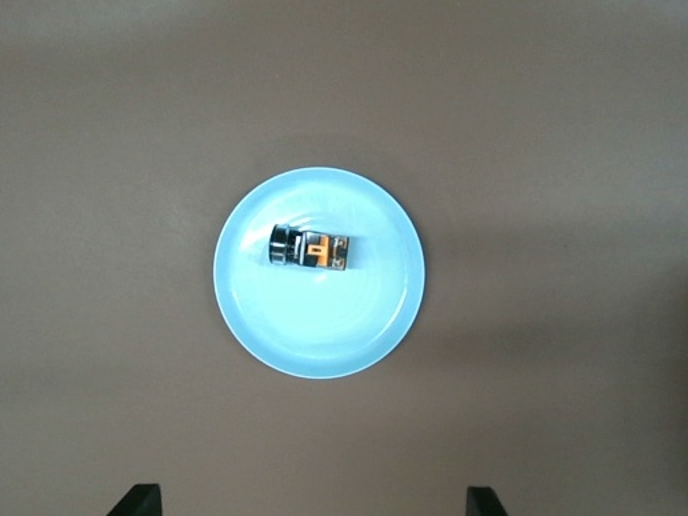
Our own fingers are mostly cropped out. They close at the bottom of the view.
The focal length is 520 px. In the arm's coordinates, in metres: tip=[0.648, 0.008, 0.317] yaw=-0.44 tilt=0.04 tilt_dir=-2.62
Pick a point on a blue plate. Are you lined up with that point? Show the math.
Blue plate: at (314, 323)
Where the gripper would land: (344, 344)
Offset right in the image ≈ -0.028 m
Offset up in the image ≈ 0.019 m
Image right, in the arm's axes = (cos(yaw), sin(yaw)) = (cos(-0.44), sin(-0.44)) = (0.905, -0.426)
Image up, in the arm's axes = (-sin(yaw), cos(yaw)) = (0.426, 0.905)
Move = offset right · image right + offset up · image up = -0.028 · (0.905, -0.426) + 0.019 · (0.426, 0.905) = (-0.017, 0.029) m
Target = tip + move = (0.648, 0.008) + (-0.017, 0.029) = (0.631, 0.037) m
Length of the move = √((-0.017)² + 0.029²) = 0.034 m
Lined up (within 0.02 m)? 0.034 ≥ 0.02, so no
